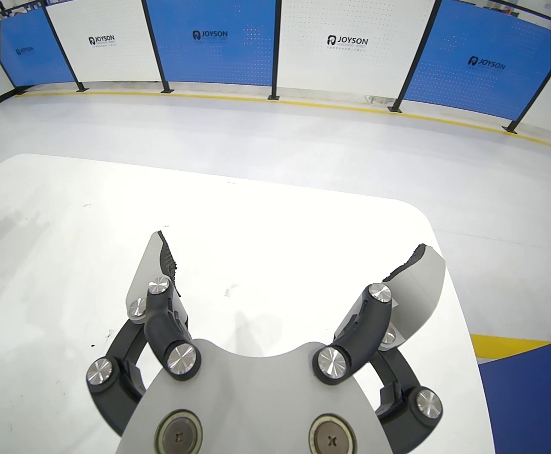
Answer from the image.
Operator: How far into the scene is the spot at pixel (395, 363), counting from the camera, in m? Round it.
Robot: 0.08 metres.
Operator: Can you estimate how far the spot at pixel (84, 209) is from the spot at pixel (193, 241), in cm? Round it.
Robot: 23 centimetres.
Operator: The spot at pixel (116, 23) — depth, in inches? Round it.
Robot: 78 inches.
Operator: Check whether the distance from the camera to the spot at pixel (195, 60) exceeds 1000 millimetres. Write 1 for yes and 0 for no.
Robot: 1
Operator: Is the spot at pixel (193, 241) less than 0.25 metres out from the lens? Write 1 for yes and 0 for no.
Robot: 0
